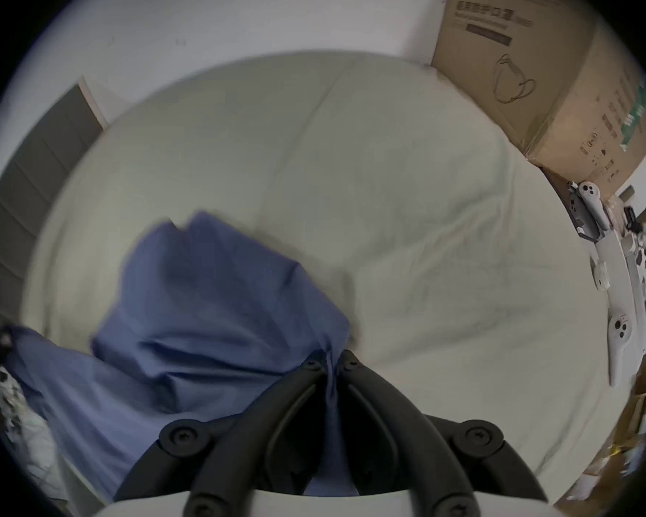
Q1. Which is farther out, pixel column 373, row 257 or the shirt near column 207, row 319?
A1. Pixel column 373, row 257.

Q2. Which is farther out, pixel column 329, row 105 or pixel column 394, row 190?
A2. Pixel column 329, row 105.

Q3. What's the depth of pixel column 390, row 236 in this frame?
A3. 151 mm.

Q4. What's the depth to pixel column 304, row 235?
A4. 153 mm.

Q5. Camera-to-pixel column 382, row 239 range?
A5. 150 mm.

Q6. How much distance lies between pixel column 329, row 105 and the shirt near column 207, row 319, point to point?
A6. 293 mm.

